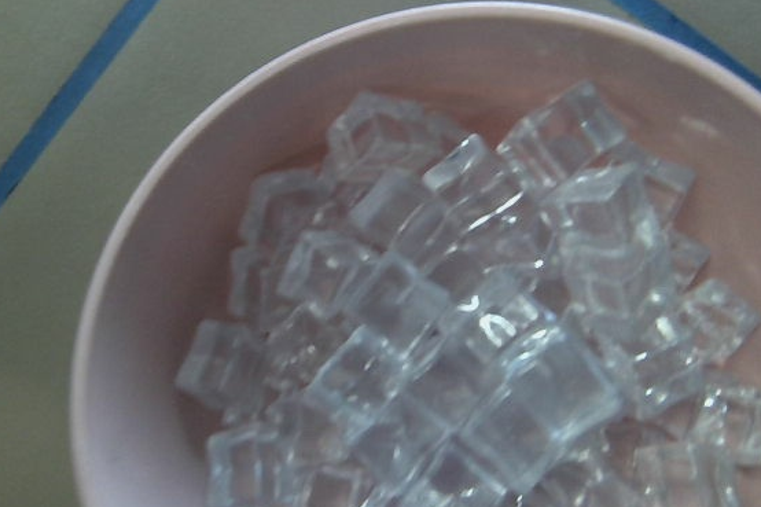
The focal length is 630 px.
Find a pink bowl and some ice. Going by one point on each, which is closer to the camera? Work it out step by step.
Pink bowl: pixel (484, 62), depth ≈ 17.4 cm
Ice: pixel (719, 319), depth ≈ 19.4 cm
Depths: 17.4 < 19.4
Answer: pink bowl
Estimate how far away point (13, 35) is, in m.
0.266
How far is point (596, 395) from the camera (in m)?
0.187
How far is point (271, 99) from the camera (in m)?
0.167
